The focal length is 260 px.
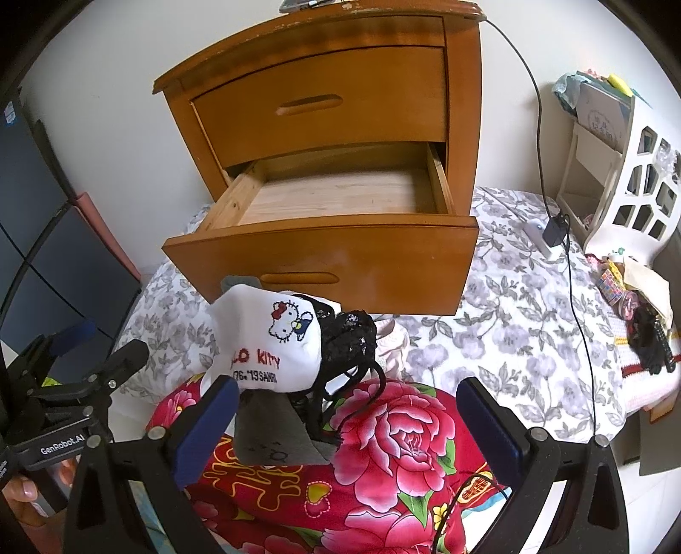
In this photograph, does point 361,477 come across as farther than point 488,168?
No

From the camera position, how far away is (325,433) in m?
0.23

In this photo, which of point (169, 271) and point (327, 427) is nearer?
point (327, 427)

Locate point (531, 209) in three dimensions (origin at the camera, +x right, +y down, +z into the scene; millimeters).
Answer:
(540, -263, 581)

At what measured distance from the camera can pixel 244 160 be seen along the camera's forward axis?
0.38 meters

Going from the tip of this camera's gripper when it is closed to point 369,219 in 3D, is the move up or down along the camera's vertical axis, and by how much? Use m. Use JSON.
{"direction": "up", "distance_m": 0.109}

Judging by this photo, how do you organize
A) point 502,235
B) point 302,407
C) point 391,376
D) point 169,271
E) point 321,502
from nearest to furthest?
1. point 321,502
2. point 302,407
3. point 391,376
4. point 502,235
5. point 169,271

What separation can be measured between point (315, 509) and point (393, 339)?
288 millimetres

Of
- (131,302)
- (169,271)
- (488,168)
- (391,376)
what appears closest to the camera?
(391,376)

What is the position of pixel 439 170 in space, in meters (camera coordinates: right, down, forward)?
(0.136, -0.186, 0.327)

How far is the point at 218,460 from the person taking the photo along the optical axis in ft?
0.74

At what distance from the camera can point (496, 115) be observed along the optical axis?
19.18 inches

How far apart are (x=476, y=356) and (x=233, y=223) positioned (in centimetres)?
48.4

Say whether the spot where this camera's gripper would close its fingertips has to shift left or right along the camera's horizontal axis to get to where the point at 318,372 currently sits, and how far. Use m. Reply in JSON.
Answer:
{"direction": "left", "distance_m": 0.024}

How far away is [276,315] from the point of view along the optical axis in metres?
0.20

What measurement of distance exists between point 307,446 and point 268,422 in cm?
3.9

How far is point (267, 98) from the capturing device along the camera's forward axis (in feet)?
0.93

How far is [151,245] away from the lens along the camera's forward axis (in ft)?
3.96

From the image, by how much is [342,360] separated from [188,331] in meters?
0.49

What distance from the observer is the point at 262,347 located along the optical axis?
7.18 inches

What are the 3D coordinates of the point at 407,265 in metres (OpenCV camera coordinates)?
(0.064, -0.035, 0.259)

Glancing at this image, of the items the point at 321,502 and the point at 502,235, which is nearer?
the point at 321,502

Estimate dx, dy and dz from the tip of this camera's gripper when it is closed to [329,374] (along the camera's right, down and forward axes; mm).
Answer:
(-15, 29, 94)

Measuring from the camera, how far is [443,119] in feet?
0.92

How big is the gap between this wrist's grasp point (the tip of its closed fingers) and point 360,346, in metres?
0.10

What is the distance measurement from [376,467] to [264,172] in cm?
56.2

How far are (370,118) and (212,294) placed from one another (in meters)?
0.35
